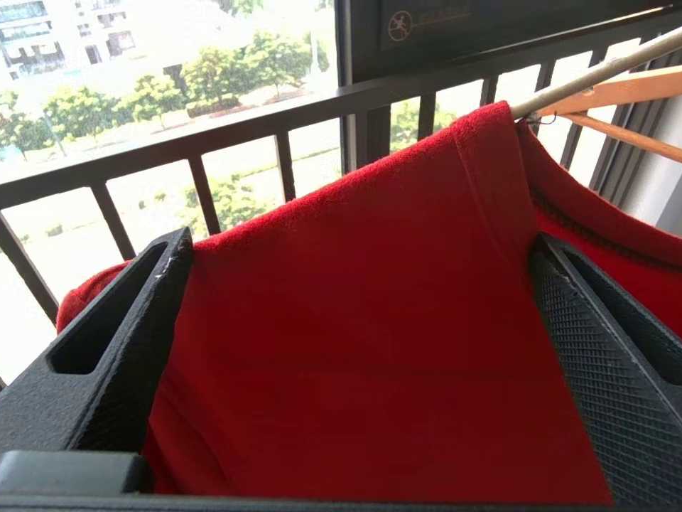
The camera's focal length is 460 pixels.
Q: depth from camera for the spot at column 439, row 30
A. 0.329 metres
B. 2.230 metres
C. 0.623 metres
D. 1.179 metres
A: C. 0.623 metres
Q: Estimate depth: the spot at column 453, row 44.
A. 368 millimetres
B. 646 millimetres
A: B. 646 millimetres
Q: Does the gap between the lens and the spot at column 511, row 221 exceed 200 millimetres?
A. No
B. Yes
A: A. No
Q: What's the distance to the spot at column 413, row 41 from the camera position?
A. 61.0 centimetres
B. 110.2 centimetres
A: A. 61.0 centimetres
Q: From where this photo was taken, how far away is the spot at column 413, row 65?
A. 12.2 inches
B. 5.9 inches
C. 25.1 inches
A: C. 25.1 inches
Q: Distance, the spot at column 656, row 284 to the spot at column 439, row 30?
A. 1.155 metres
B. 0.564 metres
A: B. 0.564 metres
